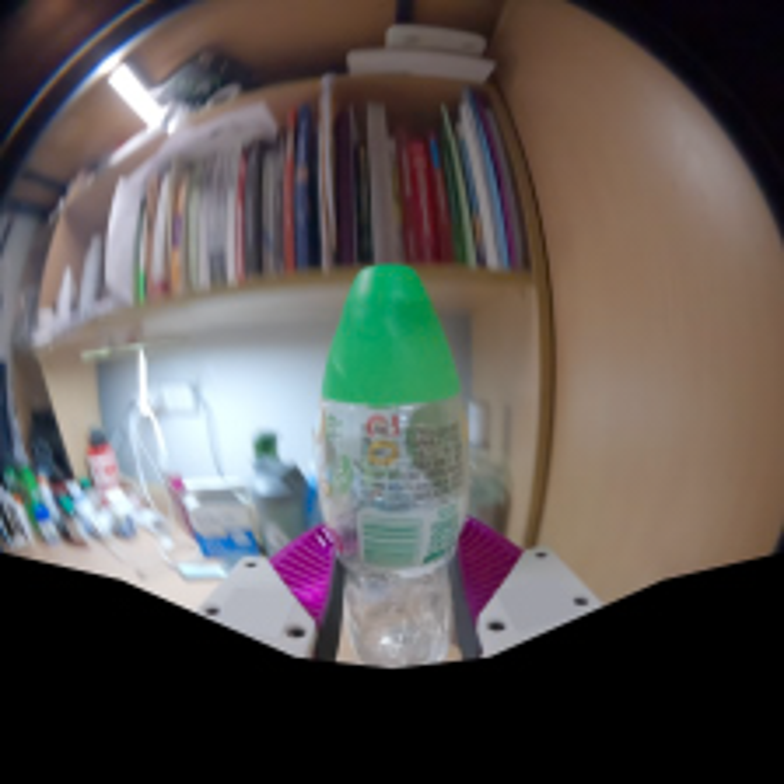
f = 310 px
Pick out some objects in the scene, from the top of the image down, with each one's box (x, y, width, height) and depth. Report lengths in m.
1. book: [462, 91, 49, 179], 0.283 m
2. book: [368, 102, 28, 160], 0.292 m
3. book: [480, 102, 48, 168], 0.288 m
4. book: [441, 105, 35, 161], 0.312 m
5. book: [294, 105, 21, 165], 0.287 m
6. book: [336, 108, 21, 158], 0.303 m
7. book: [396, 130, 24, 132], 0.340 m
8. book: [427, 133, 28, 129], 0.341 m
9. book: [406, 140, 35, 122], 0.342 m
10. book: [357, 144, 17, 122], 0.307 m
11. book: [147, 172, 25, 129], 0.295 m
12. gray bottle: [252, 430, 56, 126], 0.394 m

